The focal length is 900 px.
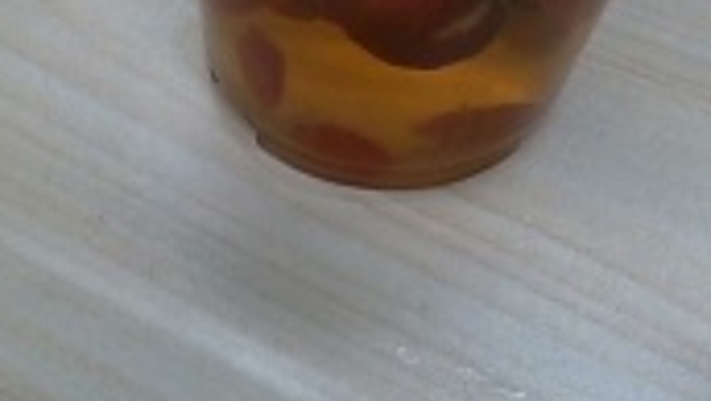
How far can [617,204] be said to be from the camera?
122 millimetres

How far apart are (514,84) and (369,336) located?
3.3cm

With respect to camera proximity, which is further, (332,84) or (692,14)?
(692,14)

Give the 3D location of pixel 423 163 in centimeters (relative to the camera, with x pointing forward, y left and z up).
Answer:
(11.5, -0.8, 0.4)

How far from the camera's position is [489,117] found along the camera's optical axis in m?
0.11

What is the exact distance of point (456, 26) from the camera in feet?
0.32

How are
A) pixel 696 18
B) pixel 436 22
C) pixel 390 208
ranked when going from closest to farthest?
pixel 436 22
pixel 390 208
pixel 696 18

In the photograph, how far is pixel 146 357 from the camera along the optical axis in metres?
0.10

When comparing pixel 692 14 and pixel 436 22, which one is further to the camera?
pixel 692 14

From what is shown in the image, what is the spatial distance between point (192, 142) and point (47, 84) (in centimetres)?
2.3

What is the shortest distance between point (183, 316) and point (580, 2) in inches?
2.22

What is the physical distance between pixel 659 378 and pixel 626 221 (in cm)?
2.2

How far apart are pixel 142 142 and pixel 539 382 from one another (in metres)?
0.06

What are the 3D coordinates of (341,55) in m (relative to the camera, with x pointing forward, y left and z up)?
(0.100, 0.002, 0.015)

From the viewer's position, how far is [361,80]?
10.3 cm

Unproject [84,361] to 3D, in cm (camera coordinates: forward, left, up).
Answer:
(10.2, 3.2, -1.9)

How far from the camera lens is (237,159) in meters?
0.12

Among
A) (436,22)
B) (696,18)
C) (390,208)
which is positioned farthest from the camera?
(696,18)

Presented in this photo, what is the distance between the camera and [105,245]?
4.38 inches

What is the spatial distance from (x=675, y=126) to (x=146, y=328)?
3.02 inches

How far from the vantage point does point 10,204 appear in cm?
11.3

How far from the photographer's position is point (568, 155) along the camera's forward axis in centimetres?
12.6

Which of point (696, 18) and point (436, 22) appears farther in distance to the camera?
point (696, 18)
